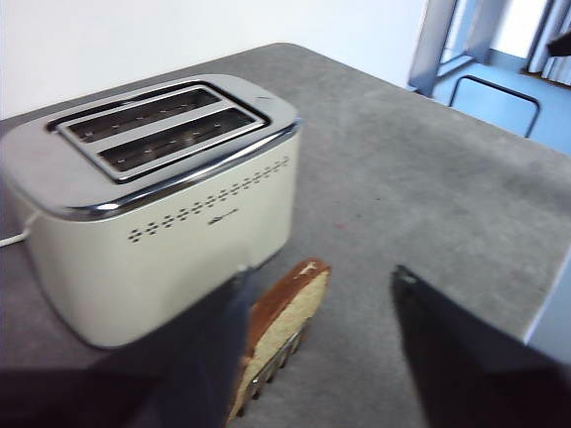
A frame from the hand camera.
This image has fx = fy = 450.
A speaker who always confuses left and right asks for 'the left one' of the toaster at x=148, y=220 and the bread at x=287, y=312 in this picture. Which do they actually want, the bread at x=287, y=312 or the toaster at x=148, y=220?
the bread
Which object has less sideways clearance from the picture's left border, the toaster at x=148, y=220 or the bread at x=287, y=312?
the toaster
